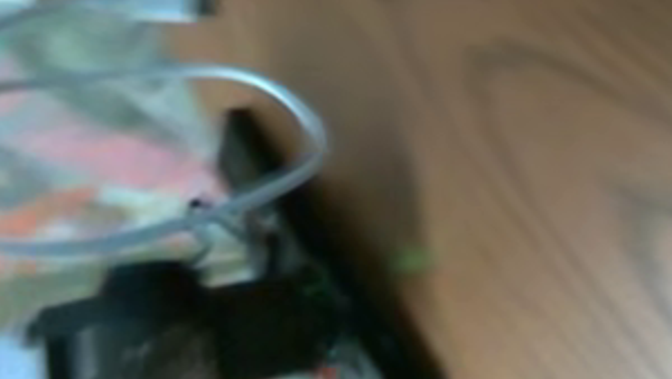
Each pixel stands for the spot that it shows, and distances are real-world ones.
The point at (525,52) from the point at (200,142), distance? 803mm
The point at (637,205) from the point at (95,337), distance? 269mm
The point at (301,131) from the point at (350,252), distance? 100mm
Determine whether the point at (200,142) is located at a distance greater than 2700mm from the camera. nope
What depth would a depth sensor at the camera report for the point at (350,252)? 474mm
